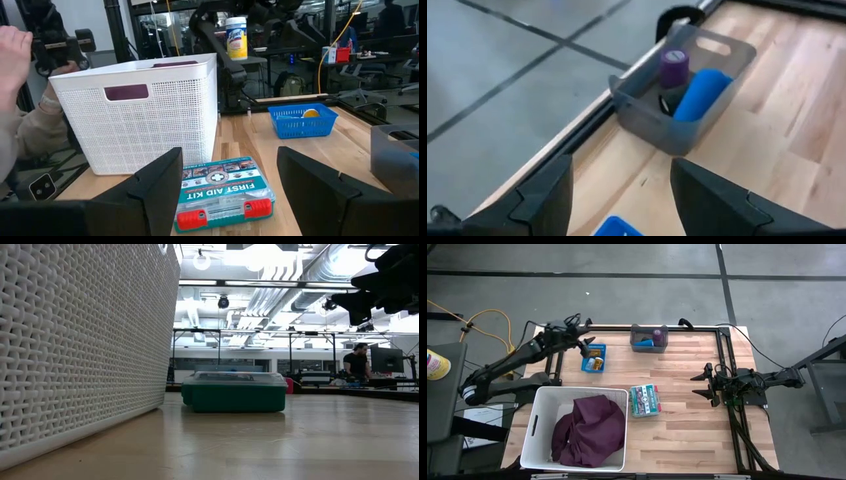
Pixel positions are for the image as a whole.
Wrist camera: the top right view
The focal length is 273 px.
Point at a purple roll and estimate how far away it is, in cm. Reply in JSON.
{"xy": [674, 67], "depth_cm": 43.2}
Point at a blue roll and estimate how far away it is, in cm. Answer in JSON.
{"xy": [702, 96], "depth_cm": 35.9}
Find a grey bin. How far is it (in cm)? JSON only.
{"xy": [684, 98], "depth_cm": 37.6}
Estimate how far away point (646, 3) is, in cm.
255.0
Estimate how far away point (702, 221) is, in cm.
8.1
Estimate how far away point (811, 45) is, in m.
0.51
